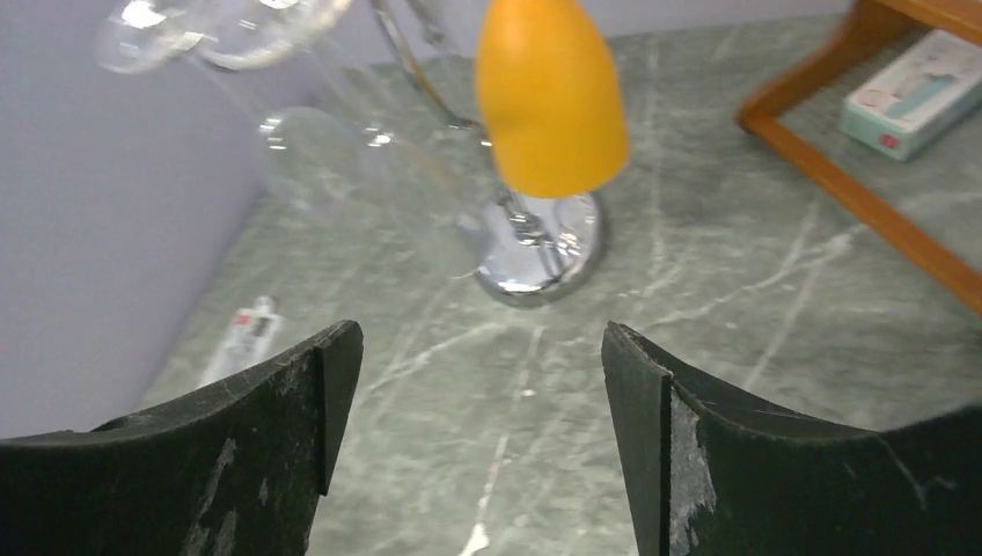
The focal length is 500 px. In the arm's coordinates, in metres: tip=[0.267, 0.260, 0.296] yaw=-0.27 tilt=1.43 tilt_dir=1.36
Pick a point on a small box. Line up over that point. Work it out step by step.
Small box: at (922, 93)
Spot straight below the gripper: (639, 485)
Error right in the image ≈ 0.258 m
Error up in the image ≈ 0.253 m
Image right, in the arm's axes = (cos(yaw), sin(yaw)) = (cos(-0.27), sin(-0.27)) = (0.964, -0.267)
Image up, in the arm's axes = (-sin(yaw), cos(yaw)) = (0.267, 0.964)
Move = error right × image right + error up × image up = 0.258 × (0.964, -0.267) + 0.253 × (0.267, 0.964) = (0.316, 0.175) m
Target = tip + move = (0.267, 0.260) + (0.316, 0.175) = (0.583, 0.435) m
Distance to move = √(0.316² + 0.175²) = 0.361 m
Lined up to begin with (within 0.02 m)? 0.361 ≥ 0.02, so no
